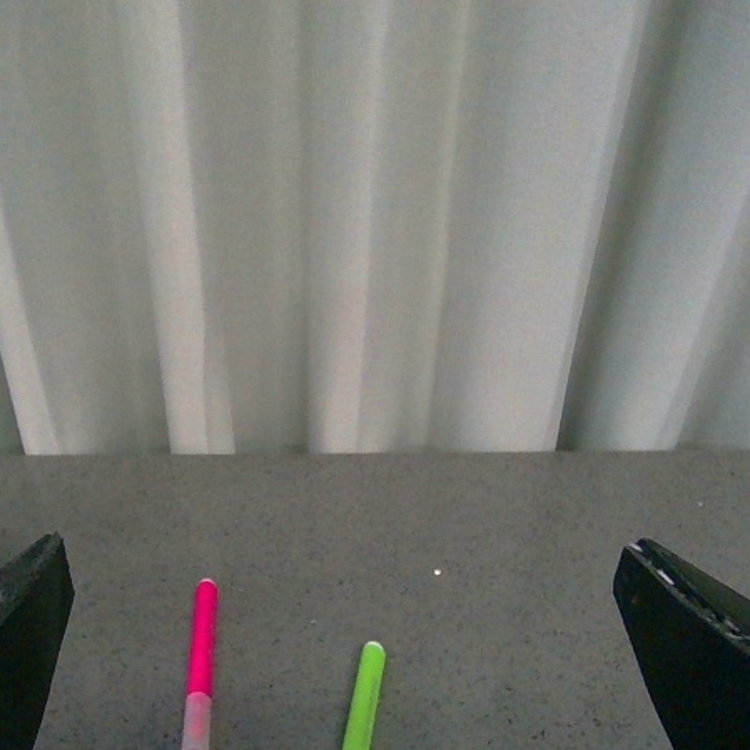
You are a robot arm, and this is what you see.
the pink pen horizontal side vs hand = left
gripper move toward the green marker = 2.0 in right; 10.9 in down; 8.0 in forward
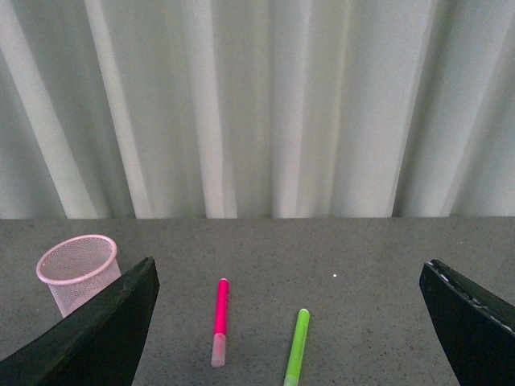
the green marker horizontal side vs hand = right
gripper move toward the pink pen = 2.2 in left; 10.8 in down; 9.1 in forward
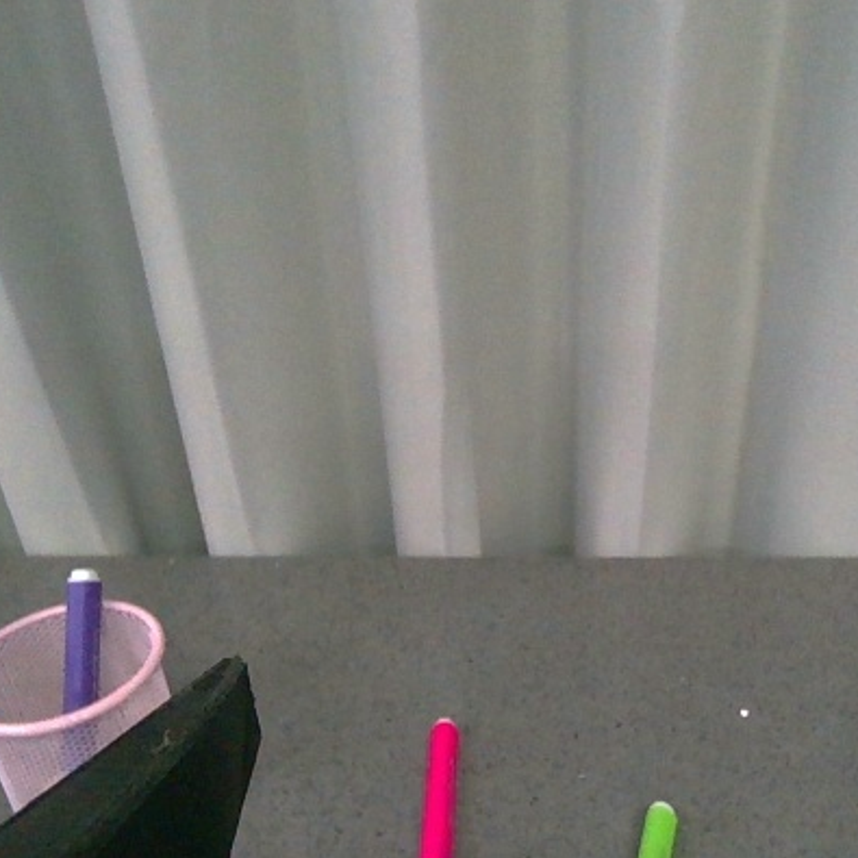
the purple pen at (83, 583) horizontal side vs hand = left
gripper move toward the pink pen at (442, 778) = 2.0 in left; 10.9 in down; 9.2 in forward
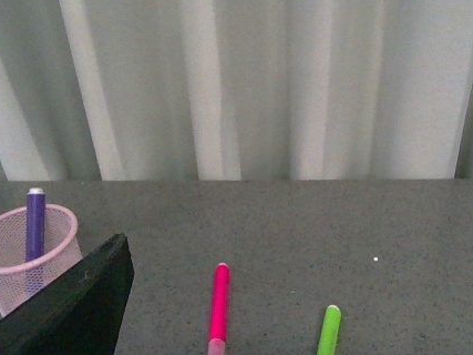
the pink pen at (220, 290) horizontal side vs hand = left
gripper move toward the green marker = 2.0 in right; 10.8 in down; 8.0 in forward
